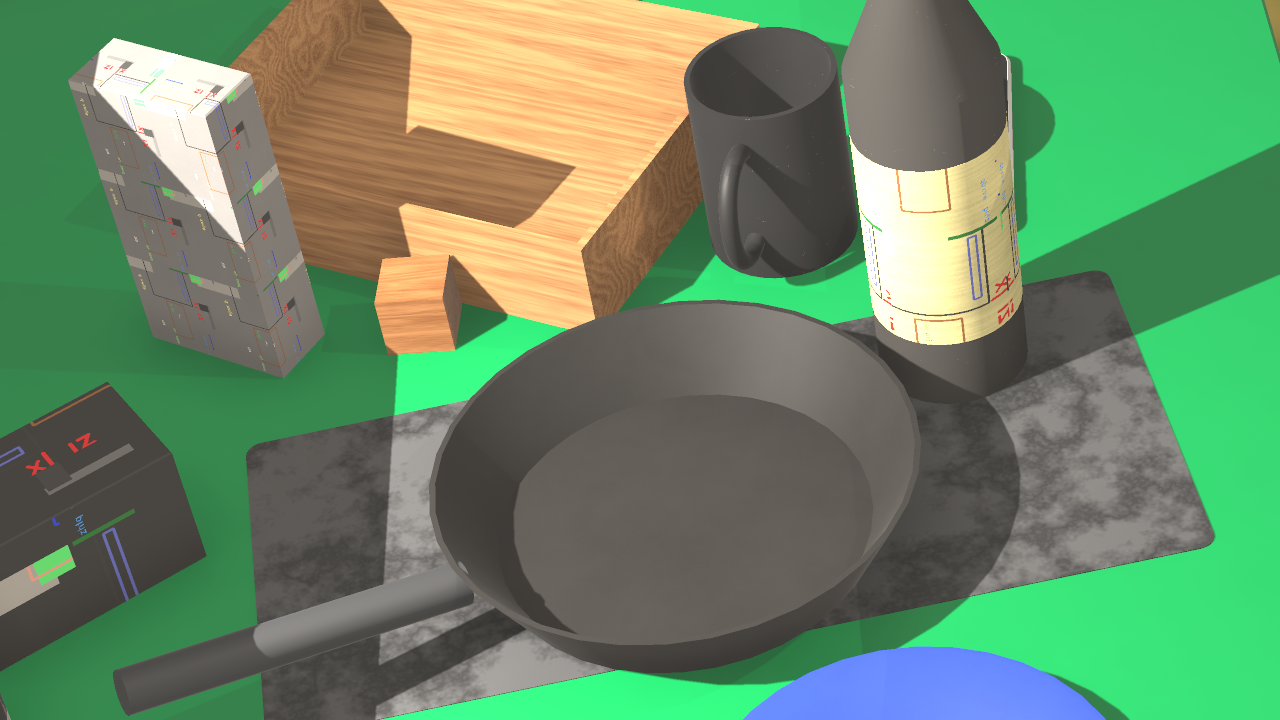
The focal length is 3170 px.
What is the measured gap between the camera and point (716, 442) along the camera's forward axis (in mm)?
1597

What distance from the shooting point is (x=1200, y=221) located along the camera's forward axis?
167.6 centimetres

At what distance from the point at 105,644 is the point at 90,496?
3.10 inches

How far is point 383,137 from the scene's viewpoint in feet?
6.020

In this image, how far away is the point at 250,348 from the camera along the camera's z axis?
5.540 feet

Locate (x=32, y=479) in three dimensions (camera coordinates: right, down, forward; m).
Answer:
(-0.297, 0.058, 1.549)

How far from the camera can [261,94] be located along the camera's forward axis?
1.838 metres

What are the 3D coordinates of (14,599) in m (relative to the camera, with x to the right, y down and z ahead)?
(-0.304, 0.116, 1.538)

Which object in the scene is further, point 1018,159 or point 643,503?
point 1018,159

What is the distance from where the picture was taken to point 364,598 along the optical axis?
4.857 feet

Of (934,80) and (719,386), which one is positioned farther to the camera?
(719,386)

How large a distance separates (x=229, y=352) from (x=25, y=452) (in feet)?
0.551

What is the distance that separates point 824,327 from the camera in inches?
62.54

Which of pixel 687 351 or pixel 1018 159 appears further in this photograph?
pixel 1018 159

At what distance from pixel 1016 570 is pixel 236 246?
1.435 feet

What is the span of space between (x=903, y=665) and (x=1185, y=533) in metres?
0.160

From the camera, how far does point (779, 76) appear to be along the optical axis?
169.9 centimetres
